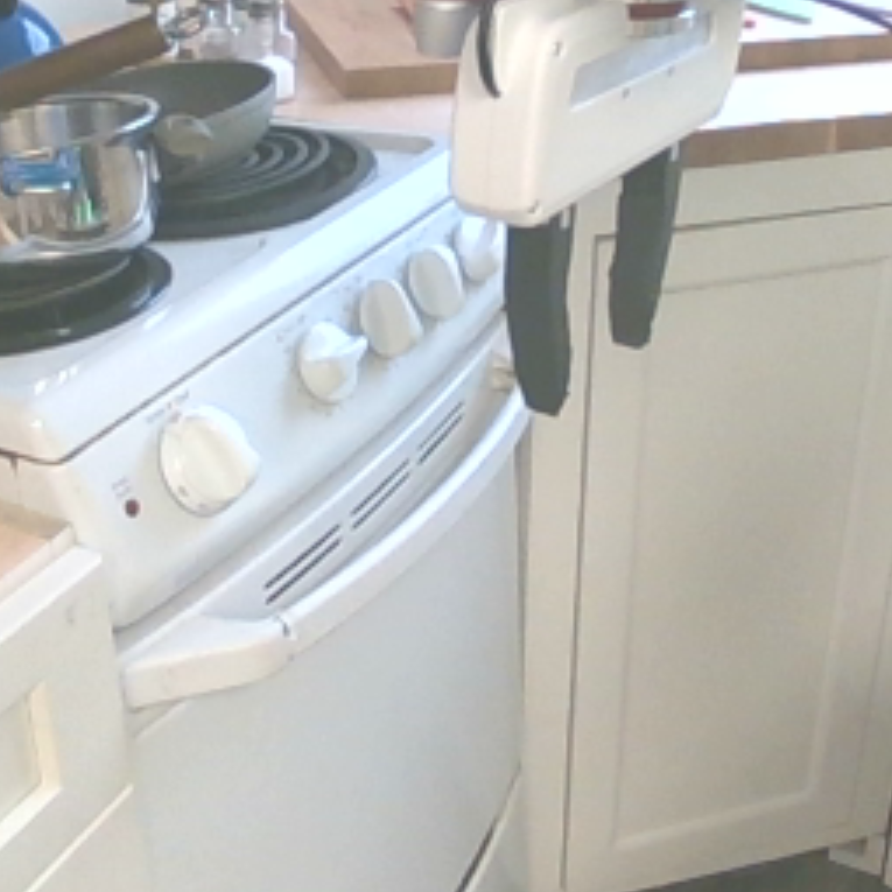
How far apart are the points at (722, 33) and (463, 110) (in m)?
0.177
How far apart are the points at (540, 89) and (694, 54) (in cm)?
13.9
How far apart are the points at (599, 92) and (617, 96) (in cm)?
1.6
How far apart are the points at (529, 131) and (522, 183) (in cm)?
1.9
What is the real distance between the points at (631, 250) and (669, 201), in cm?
2.8
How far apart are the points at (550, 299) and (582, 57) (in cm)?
10.0
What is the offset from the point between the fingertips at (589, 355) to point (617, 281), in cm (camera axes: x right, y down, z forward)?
1.8, -3.3, 2.5
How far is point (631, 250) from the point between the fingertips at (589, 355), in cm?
5.5
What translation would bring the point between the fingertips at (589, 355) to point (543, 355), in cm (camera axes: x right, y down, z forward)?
-2.8, -0.3, -4.7
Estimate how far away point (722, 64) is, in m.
0.624
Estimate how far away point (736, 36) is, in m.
0.624
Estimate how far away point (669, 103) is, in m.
0.585
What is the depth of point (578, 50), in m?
0.506
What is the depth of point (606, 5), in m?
0.516
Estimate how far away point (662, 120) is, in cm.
58.2
